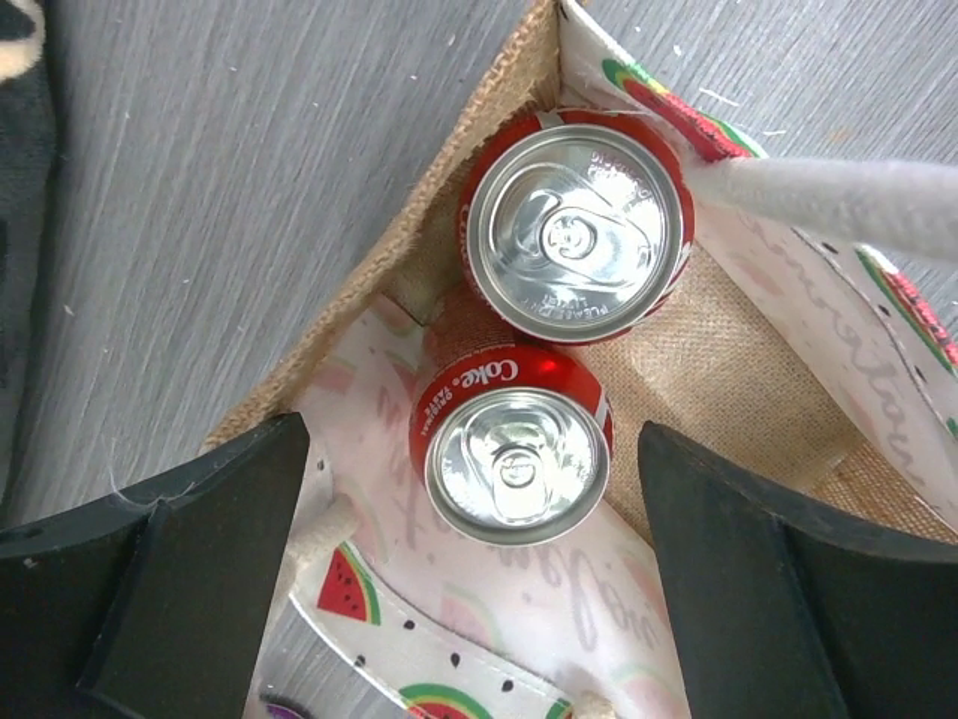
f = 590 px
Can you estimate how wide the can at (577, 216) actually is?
About 2.3 inches.

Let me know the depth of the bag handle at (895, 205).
About 2.4 inches.

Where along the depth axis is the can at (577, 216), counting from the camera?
About 5.7 inches.

